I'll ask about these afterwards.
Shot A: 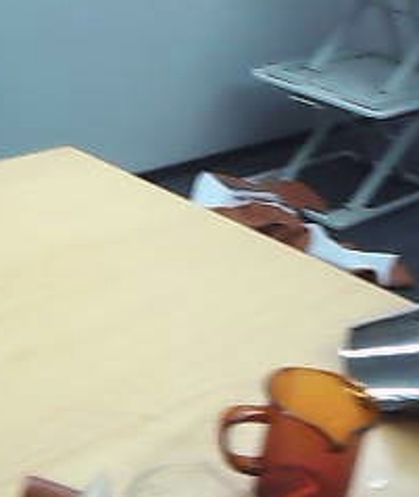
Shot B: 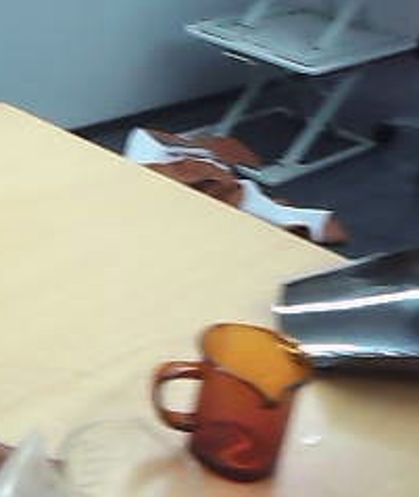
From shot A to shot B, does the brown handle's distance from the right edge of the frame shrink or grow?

grow

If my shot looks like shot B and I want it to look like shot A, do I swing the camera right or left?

left

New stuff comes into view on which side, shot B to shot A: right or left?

left

